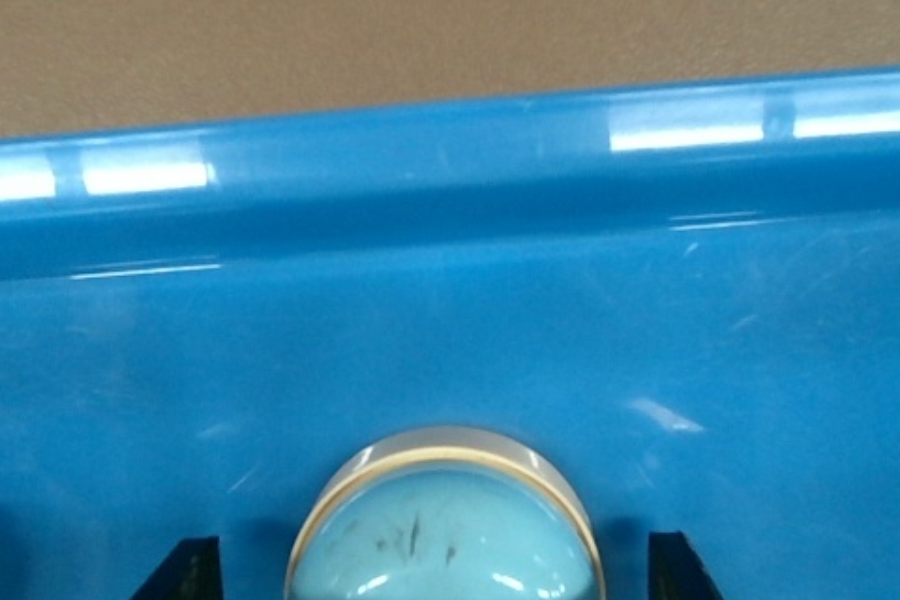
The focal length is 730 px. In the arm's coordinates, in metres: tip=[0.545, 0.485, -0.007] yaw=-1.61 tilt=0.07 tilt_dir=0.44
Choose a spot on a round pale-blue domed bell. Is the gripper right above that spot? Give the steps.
Round pale-blue domed bell: at (449, 585)
Spot straight below the gripper: (434, 548)
Gap right in the picture ≈ 0.006 m
Gap up in the picture ≈ 0.011 m (measured parallel to the ground, though from here the point appears below the landing spot)
Picture right, in the arm's axes = (cos(yaw), sin(yaw)) = (cos(-1.61), sin(-1.61)) = (-0.039, -0.999)
Picture up, in the arm's axes = (-sin(yaw), cos(yaw)) = (0.999, -0.039)
Move = gap right × picture right + gap up × picture up = 0.006 × (-0.039, -0.999) + 0.011 × (0.999, -0.039) = (0.011, -0.006) m
Target = tip + move = (0.545, 0.485) + (0.011, -0.006) = (0.556, 0.479) m
Length of the move = √(0.011² + (-0.006)²) = 0.013 m
Lined up (within 0.02 m)? 0.013 < 0.02, so yes
